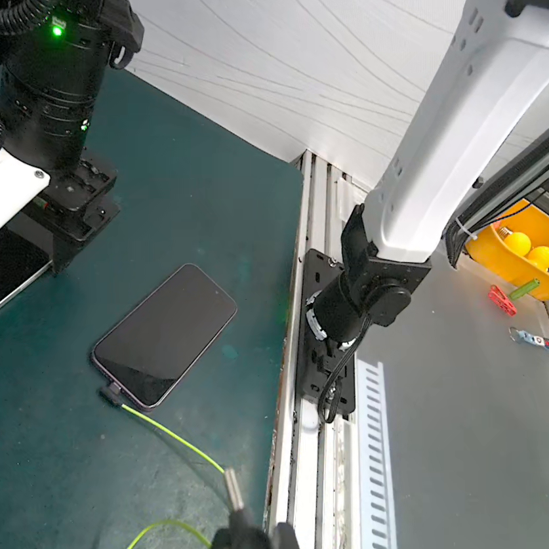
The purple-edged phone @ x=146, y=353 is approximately 7 cm in width.
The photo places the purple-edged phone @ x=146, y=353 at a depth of 39 cm.
